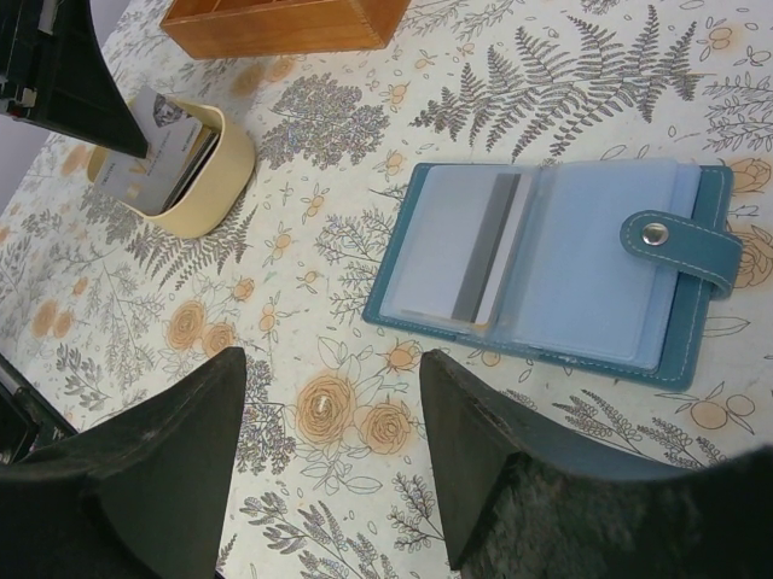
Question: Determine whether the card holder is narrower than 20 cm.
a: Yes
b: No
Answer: a: Yes

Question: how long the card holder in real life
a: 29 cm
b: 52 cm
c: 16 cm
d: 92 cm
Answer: c: 16 cm

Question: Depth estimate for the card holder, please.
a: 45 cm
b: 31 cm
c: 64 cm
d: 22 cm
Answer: d: 22 cm

